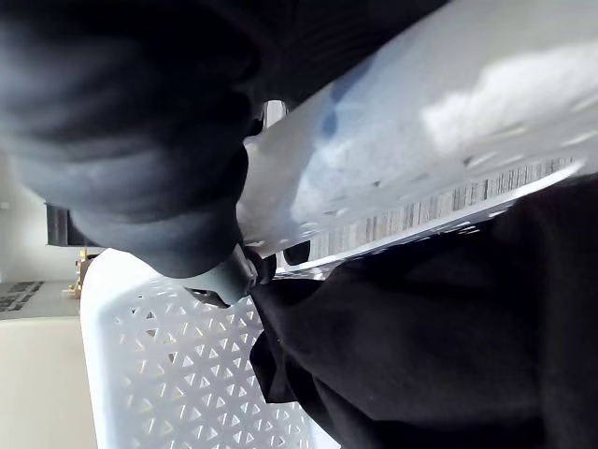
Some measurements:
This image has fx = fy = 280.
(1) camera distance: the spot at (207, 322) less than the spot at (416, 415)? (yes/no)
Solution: No.
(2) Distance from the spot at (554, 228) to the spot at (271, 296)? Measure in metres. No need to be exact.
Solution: 0.12 meters.
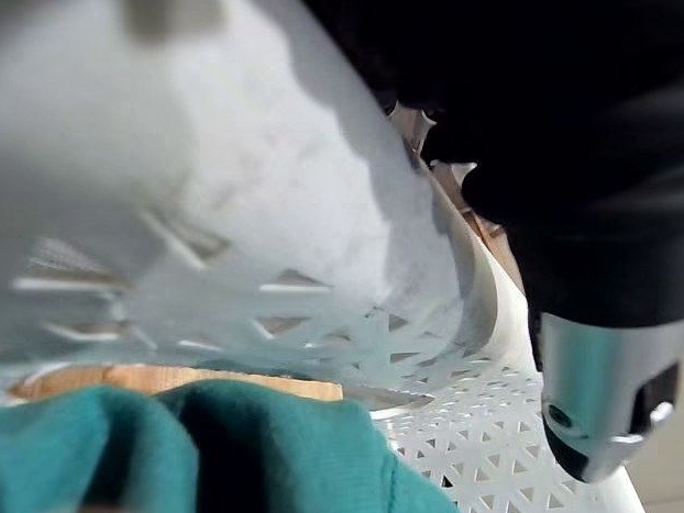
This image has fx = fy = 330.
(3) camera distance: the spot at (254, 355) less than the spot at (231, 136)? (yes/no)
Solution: No.
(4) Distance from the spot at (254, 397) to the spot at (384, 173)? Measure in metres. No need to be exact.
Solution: 0.05 meters.
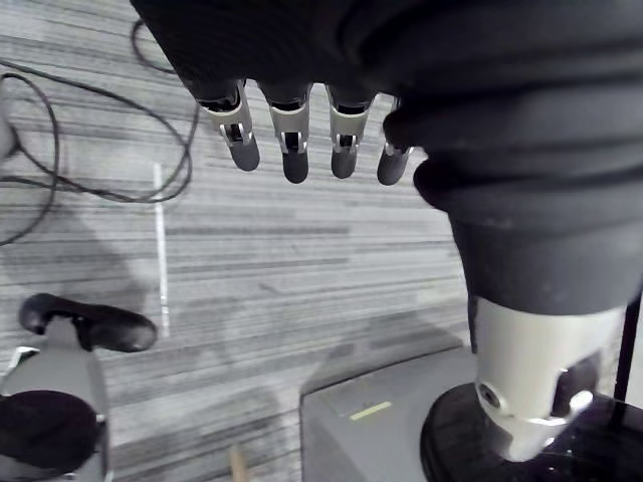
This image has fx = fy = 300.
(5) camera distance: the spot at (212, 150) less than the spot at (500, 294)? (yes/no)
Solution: No.
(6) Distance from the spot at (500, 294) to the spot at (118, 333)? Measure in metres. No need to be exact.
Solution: 0.60 meters.
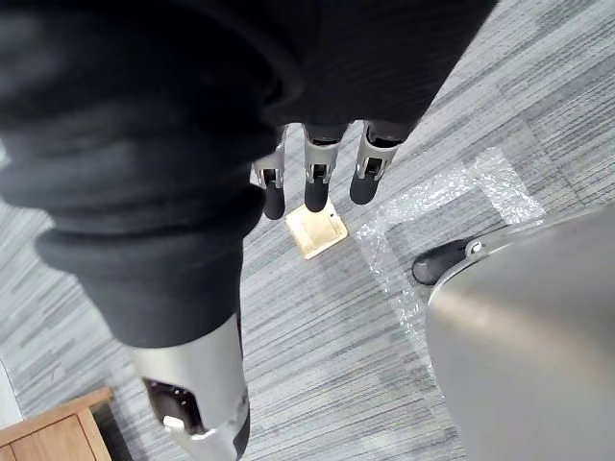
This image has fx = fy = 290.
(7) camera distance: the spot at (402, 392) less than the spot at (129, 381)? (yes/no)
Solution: Yes.
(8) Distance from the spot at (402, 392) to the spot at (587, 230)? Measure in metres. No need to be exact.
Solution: 0.57 meters.
